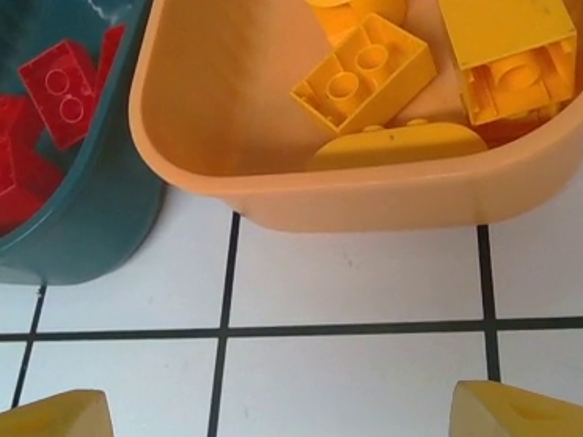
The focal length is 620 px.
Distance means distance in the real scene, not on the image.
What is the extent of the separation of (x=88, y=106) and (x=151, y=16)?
8.9 cm

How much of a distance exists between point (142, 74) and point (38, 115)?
134mm

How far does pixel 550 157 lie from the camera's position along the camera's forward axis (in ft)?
0.579

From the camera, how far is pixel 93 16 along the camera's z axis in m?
0.363

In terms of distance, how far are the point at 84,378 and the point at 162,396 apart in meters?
0.041

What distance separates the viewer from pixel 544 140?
15.9 cm

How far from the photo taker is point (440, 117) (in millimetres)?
243

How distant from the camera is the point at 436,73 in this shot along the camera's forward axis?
0.252 meters

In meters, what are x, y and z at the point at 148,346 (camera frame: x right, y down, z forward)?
(-0.059, 0.053, 0.255)

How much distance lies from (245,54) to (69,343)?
15.4cm

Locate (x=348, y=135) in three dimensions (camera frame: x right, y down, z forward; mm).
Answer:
(20, -29, 220)

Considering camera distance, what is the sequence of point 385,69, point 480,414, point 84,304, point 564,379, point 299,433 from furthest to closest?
point 84,304 → point 385,69 → point 299,433 → point 564,379 → point 480,414

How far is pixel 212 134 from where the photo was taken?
0.263 metres

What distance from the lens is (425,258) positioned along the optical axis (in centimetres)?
22.7

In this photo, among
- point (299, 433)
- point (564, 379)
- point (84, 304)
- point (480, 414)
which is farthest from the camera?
point (84, 304)

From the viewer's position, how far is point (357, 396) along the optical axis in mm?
216

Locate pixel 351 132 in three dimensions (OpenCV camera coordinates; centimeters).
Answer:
(2.2, -3.3, 23.6)

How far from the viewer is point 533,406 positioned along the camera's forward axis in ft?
0.270

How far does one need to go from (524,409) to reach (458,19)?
13.4cm

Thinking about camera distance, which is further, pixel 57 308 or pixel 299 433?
pixel 57 308

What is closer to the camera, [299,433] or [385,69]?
[299,433]

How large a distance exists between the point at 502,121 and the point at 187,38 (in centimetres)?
12.9

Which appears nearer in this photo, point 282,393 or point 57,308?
point 282,393
